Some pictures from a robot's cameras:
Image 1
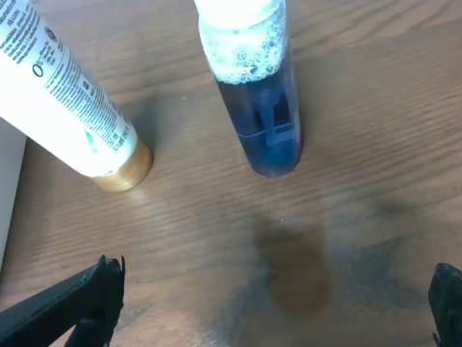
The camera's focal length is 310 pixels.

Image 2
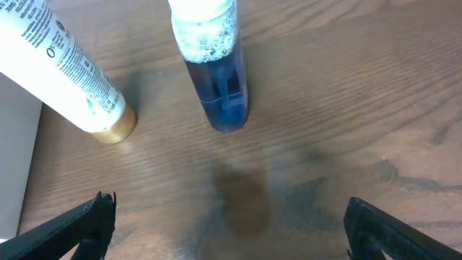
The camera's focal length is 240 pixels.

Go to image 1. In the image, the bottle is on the left.
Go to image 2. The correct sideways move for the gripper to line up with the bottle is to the left.
